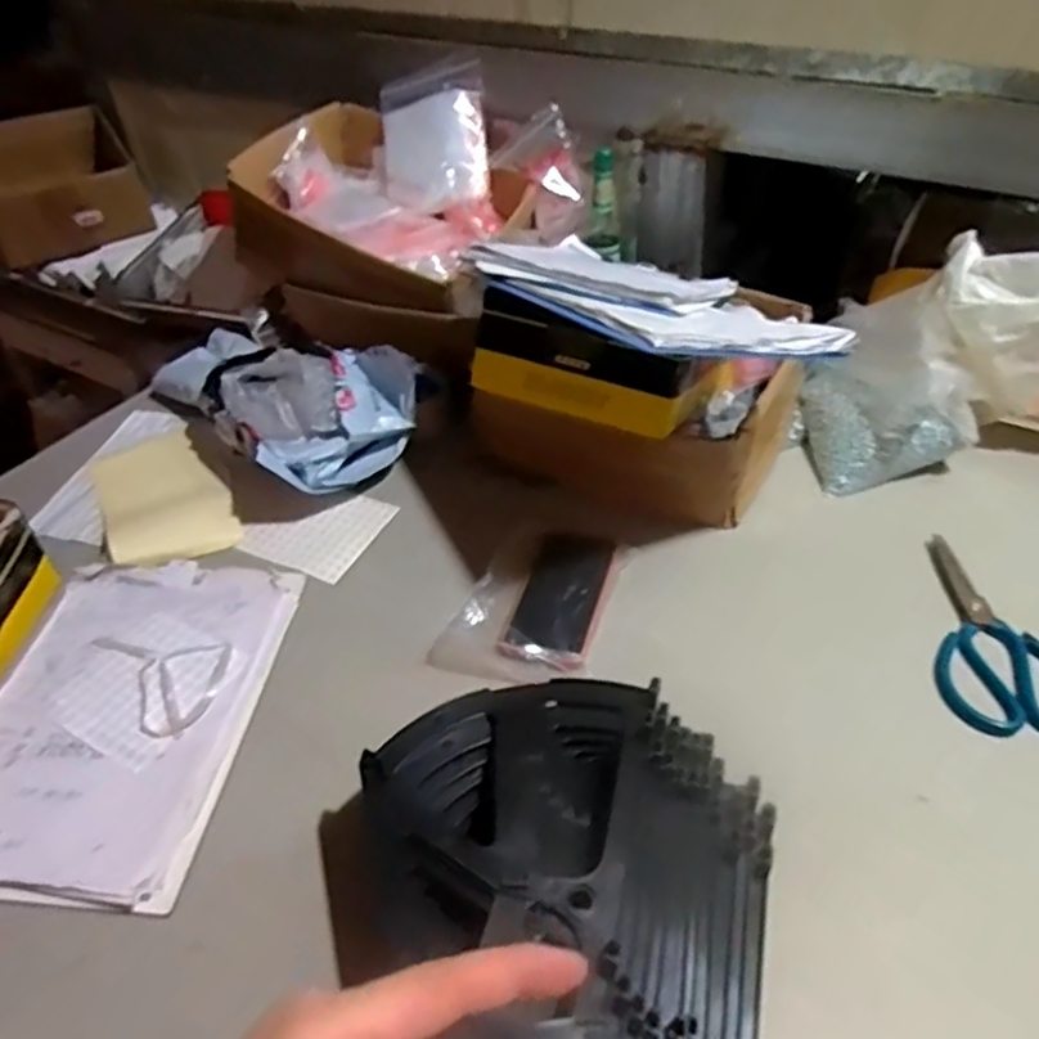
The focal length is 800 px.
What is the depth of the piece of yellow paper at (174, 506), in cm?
87.4
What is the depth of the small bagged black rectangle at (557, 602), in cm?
73.5
